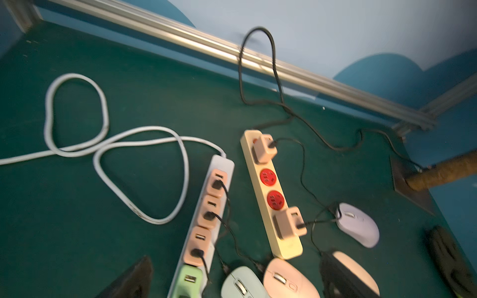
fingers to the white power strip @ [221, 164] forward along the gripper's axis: 213 mm.
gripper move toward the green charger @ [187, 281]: Left by 52 mm / down by 105 mm / forward by 45 mm.
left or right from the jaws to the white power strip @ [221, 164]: Left.
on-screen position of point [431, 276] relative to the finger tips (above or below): Below.
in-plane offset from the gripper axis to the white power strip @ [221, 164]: Left by 26 mm / down by 57 mm.
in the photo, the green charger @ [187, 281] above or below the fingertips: Below.
